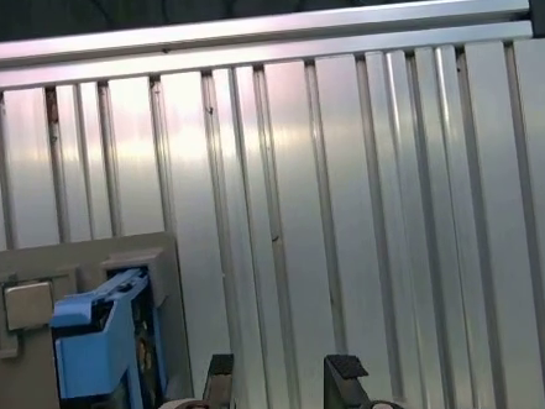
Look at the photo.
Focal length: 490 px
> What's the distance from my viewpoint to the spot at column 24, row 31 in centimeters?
118.7 cm
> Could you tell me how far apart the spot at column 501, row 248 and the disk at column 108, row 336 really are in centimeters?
30.9 cm
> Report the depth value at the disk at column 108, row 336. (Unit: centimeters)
21.5 cm
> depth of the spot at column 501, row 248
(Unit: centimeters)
39.2 cm
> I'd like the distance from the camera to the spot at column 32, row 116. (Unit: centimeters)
36.2 cm
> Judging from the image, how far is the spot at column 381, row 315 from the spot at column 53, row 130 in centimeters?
29.1 cm
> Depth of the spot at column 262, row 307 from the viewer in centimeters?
37.8 cm
